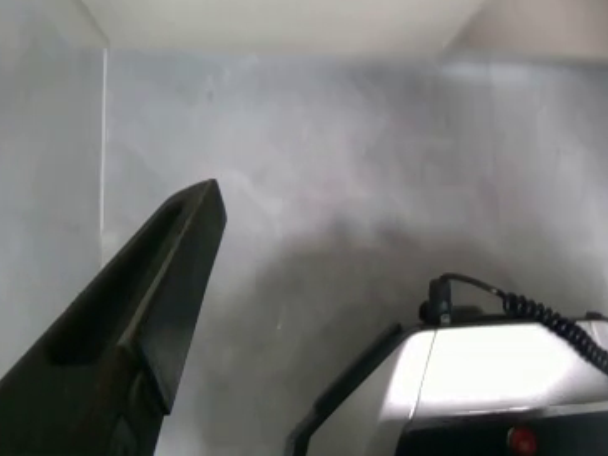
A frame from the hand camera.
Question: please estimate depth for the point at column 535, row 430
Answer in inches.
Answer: 21.0 in from the camera.

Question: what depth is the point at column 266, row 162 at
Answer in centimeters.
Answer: The depth is 79.7 cm.

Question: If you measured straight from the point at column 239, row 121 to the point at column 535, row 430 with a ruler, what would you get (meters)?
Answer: Best guess: 0.552 m.

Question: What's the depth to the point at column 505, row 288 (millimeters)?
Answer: It's 802 mm away.

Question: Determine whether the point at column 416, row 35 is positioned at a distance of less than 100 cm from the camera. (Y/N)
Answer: Y

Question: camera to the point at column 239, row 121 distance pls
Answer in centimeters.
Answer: It's roughly 79.7 cm from the lens.

